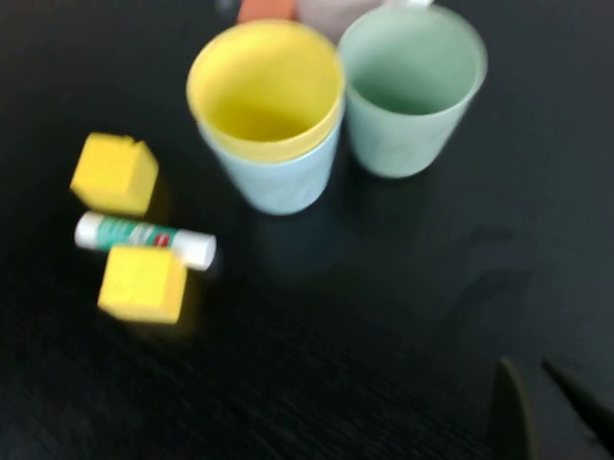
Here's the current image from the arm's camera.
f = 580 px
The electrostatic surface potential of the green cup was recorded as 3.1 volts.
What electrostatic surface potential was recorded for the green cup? The recorded electrostatic surface potential of the green cup was 3.1 volts.
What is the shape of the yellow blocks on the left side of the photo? Roughly cubic
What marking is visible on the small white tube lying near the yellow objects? A teal-green band with red markings
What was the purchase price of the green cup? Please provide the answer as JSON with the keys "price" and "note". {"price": null, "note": "The purchase price cannot be determined from the photo."}
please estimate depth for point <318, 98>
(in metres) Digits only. 0.335
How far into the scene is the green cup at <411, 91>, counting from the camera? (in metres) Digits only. 0.390
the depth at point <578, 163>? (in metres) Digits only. 0.378
